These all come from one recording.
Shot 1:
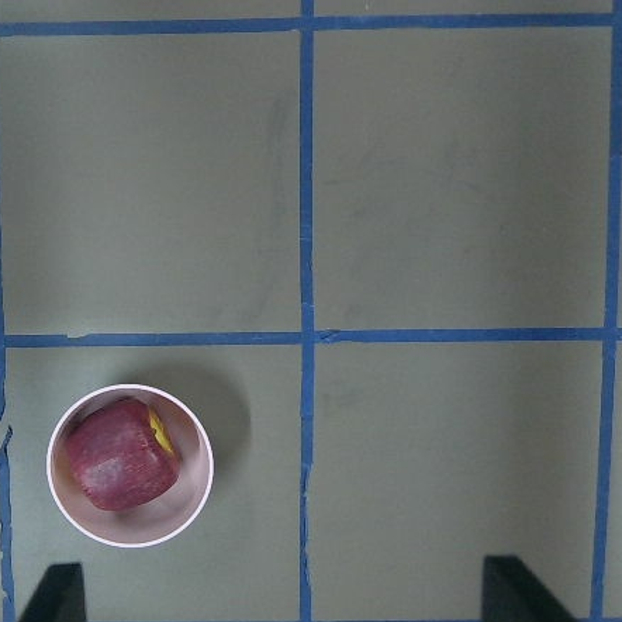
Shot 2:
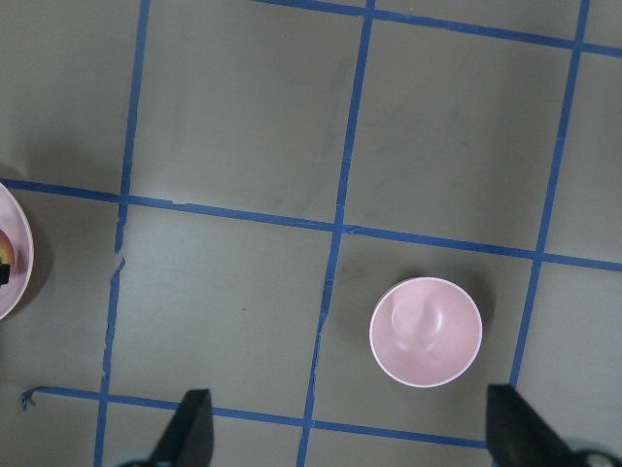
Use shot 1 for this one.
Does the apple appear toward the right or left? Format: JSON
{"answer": "left"}
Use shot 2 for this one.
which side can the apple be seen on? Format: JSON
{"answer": "left"}
